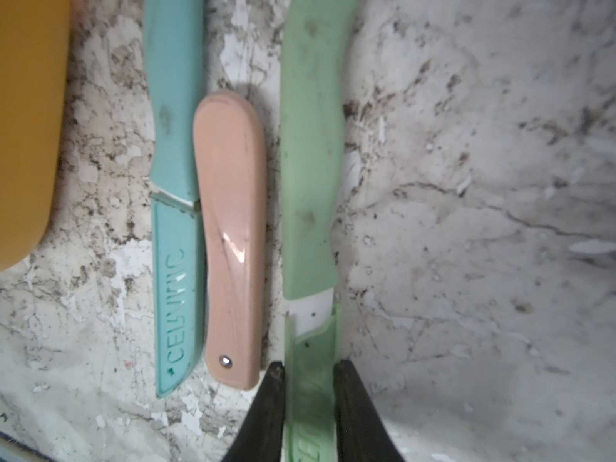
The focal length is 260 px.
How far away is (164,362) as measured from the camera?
10.8cm

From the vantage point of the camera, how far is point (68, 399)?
0.136 meters

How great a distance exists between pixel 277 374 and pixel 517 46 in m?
0.111

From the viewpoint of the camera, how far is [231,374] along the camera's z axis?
10.0cm

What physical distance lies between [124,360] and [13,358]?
0.243ft

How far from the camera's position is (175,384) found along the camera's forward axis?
11.0cm

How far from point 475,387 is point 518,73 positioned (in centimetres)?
9.1

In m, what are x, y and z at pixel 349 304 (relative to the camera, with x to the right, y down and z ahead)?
(0.014, 0.024, 0.092)

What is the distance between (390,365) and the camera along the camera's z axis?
0.094 m

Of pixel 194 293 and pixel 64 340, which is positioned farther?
pixel 64 340

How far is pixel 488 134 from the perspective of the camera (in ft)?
0.243

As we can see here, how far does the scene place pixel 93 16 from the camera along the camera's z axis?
0.087 meters

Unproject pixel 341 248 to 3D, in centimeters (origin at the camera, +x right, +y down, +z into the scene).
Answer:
(1.1, 0.5, 8.9)

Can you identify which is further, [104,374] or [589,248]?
[104,374]

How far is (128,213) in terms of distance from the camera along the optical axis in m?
0.103

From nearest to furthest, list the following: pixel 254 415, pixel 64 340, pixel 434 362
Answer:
pixel 254 415 → pixel 434 362 → pixel 64 340

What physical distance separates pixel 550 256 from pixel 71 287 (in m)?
0.187
